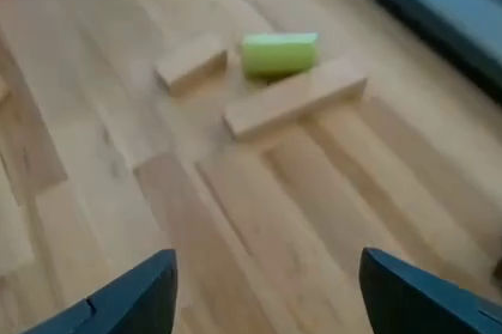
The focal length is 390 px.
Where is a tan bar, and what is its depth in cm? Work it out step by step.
Location: (295, 98)
Opposite edges: (227, 125), (361, 71)
Size in pixels = √((361 - 227)² + (125 - 71)²) = 144 px
Actual size ≈ 11.8 cm
Distance from the camera = focal length · actual size / size in pixels = 390 · 11.8 / 144 = 32.0 cm
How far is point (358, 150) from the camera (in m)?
0.30
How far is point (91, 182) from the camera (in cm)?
30.3
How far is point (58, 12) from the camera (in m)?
0.40
